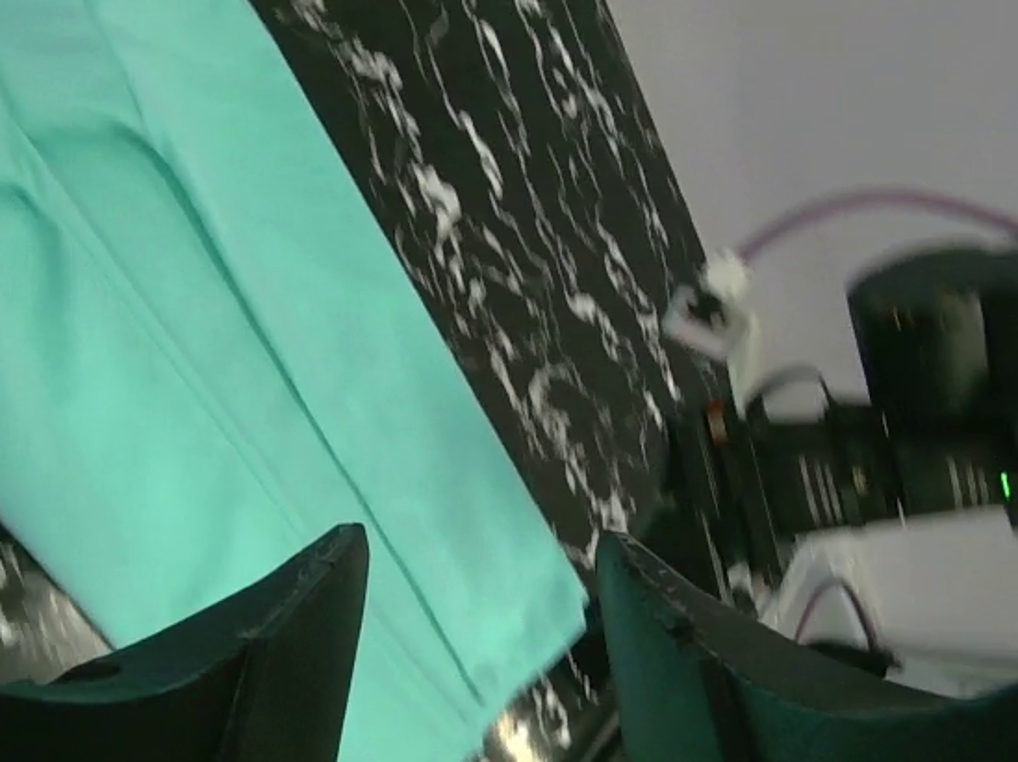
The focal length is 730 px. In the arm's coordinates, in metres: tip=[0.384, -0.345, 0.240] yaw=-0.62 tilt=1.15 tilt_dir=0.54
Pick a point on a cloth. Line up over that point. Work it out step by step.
Cloth: pixel (173, 353)
Spot straight below the gripper: (146, 539)
Error right in the picture: about 0.006 m
Error up in the picture: about 0.083 m
Picture right, in the arm's axes = (cos(yaw), sin(yaw)) = (cos(-0.62), sin(-0.62)) = (0.814, -0.581)
Picture up, in the arm's axes = (-sin(yaw), cos(yaw)) = (0.581, 0.814)
Move = error right * picture right + error up * picture up = 0.006 * (0.814, -0.581) + 0.083 * (0.581, 0.814) = (0.053, 0.064) m
Target = tip + move = (0.384, -0.345) + (0.053, 0.064) = (0.437, -0.281) m
Length of the move = sqrt(0.053^2 + 0.064^2) = 0.083 m
Lined up before moving (within 0.02 m)? 0.083 >= 0.02, so no
